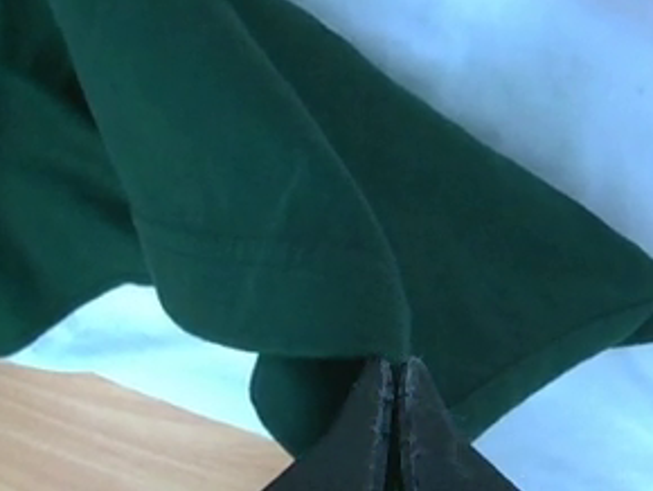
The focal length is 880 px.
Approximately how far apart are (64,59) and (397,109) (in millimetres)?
114

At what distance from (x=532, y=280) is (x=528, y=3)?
3.74 inches

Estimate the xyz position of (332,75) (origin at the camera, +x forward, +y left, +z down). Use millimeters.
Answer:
(277, -2, -53)

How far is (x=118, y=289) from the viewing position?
314 millimetres

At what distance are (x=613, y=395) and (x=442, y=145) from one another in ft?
0.383

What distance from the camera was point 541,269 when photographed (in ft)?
0.916

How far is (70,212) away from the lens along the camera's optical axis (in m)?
0.301

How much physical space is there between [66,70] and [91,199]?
4.4cm

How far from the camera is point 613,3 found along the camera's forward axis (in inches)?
11.52

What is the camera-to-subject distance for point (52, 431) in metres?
0.342

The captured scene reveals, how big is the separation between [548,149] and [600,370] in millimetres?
84

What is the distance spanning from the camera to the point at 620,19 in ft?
0.962

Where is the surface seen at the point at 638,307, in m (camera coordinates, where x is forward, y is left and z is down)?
(0.282, -0.103, 0.020)

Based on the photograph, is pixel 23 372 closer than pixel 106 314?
No

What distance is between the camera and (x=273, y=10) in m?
0.276

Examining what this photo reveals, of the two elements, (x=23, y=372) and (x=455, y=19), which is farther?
(x=23, y=372)

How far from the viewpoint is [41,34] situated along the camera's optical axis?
0.992 ft

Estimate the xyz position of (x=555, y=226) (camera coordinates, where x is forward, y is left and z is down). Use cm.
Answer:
(28.5, -7.5, -0.6)

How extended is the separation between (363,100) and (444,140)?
0.096 feet

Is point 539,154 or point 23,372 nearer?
point 539,154

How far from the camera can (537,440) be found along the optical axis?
32.2cm
